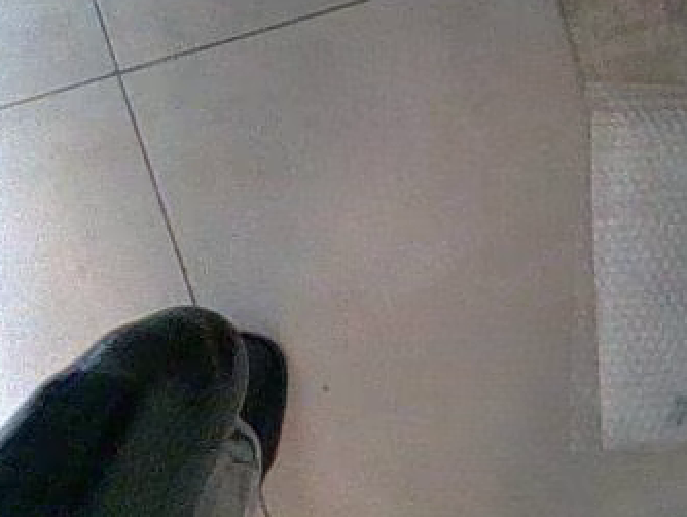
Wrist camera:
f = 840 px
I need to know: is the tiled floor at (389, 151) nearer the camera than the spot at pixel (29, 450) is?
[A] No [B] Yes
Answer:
A
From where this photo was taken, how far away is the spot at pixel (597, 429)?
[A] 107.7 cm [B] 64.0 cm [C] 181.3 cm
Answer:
B
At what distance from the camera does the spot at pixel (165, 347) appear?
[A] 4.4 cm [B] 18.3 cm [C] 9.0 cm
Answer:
C
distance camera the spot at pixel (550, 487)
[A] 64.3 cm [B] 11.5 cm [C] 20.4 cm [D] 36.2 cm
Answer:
A
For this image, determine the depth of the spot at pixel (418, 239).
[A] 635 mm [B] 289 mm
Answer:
A
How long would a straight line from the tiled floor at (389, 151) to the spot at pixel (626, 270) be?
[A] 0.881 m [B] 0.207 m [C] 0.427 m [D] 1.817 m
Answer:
B
